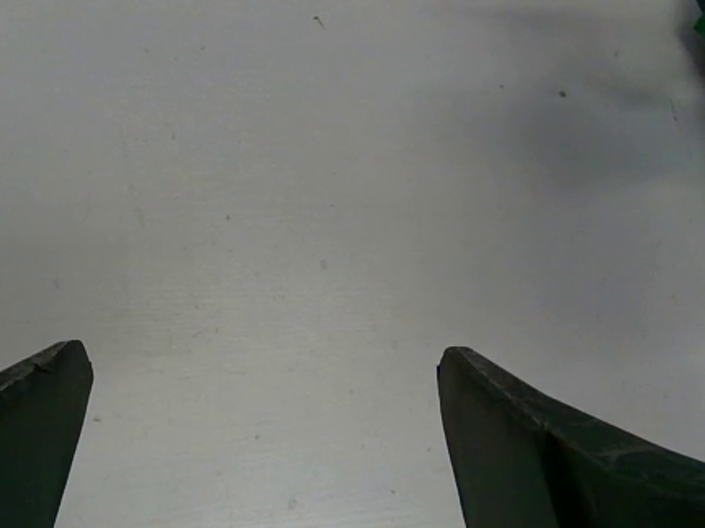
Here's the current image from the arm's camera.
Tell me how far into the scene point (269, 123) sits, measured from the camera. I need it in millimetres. It's roughly 430 mm from the lens.
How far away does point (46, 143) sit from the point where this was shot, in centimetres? Approximately 37.2 cm.
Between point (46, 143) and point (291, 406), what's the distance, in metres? 0.219 m
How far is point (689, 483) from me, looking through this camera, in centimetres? Roughly 7.3 cm from the viewpoint.
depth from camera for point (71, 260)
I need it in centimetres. Roughly 36.2 cm from the viewpoint.
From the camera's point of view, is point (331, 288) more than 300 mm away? Yes.
